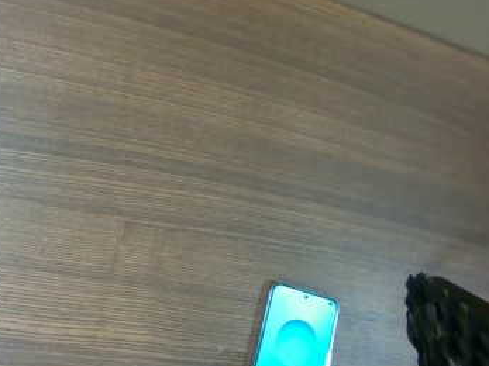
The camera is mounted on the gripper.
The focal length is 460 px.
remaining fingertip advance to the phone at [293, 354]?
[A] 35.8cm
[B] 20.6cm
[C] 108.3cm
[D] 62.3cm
[B] 20.6cm
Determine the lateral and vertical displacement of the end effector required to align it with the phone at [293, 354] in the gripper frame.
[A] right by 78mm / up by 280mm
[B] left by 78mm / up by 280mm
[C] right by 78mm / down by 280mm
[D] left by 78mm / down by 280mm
[C] right by 78mm / down by 280mm
